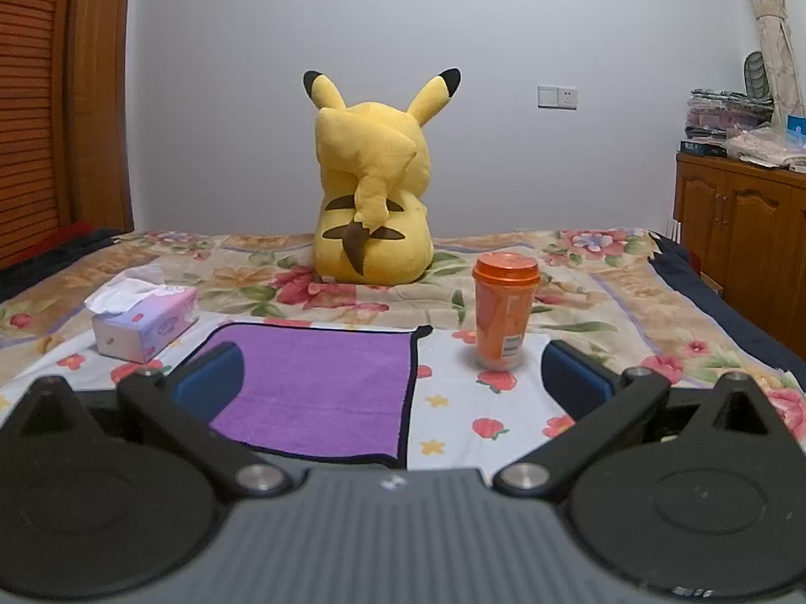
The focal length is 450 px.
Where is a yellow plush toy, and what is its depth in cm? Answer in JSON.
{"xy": [374, 156], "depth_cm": 81.1}
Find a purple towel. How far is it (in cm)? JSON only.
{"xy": [323, 393], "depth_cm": 47.9}
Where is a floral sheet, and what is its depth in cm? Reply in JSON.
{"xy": [604, 300], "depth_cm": 78.1}
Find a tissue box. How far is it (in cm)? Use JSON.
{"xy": [133, 335], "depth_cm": 50.2}
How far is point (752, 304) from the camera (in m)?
1.189
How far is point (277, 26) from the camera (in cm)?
175.1
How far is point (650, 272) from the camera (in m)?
0.902
